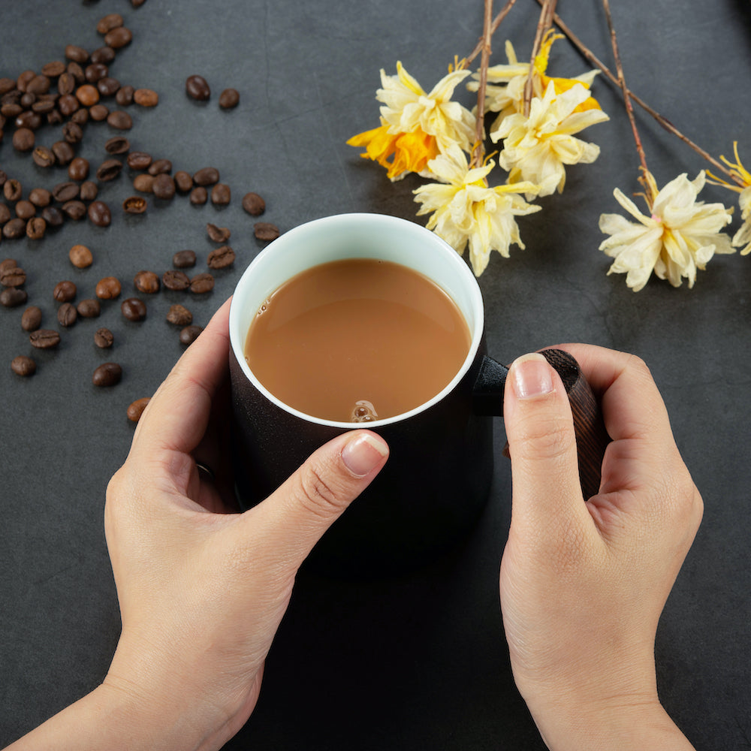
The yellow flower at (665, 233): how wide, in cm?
Close to 5 cm.
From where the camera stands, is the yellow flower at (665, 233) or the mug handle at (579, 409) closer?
It's the mug handle.
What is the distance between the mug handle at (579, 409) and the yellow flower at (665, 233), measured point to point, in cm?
Around 13 cm, point to point.
